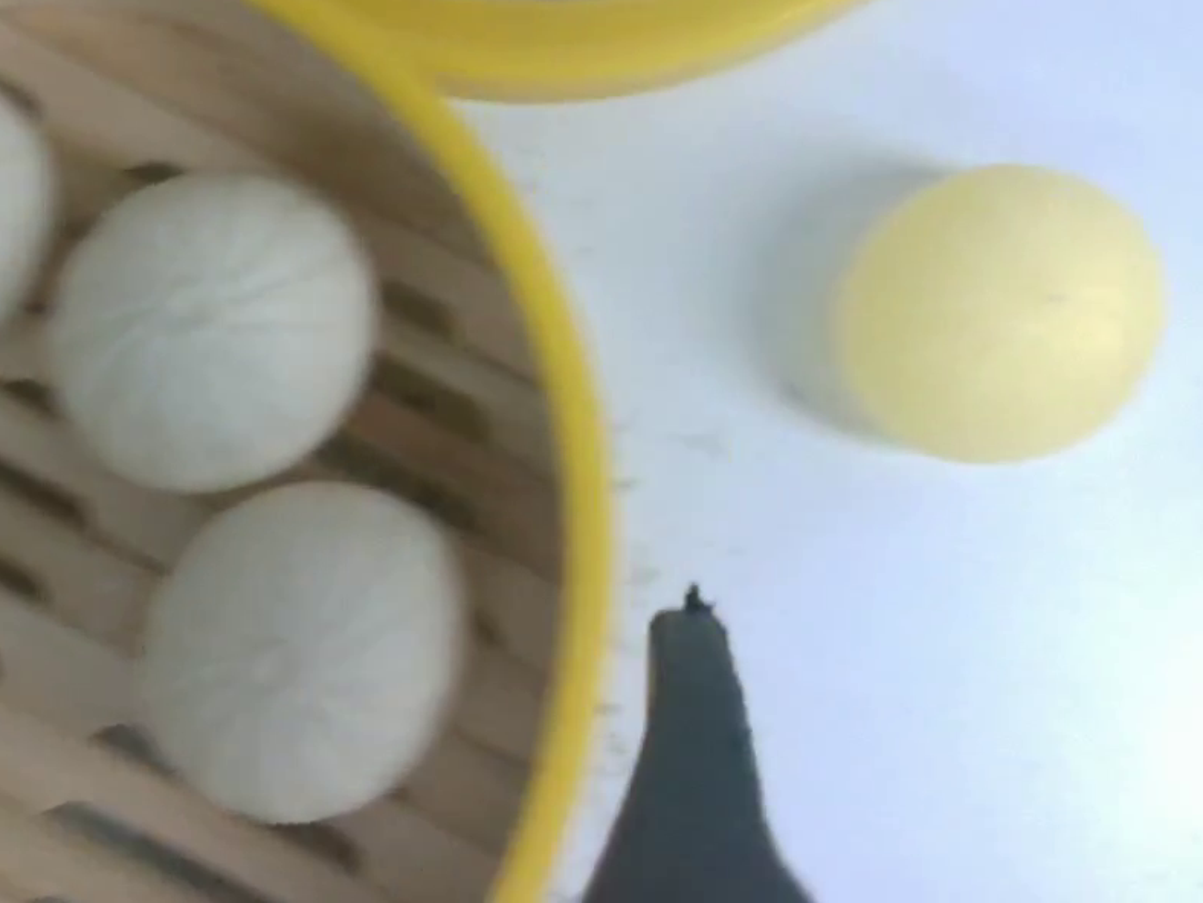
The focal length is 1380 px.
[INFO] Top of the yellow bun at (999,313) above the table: 3.9cm
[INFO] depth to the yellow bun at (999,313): 22.6cm
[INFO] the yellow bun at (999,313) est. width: 5.4cm
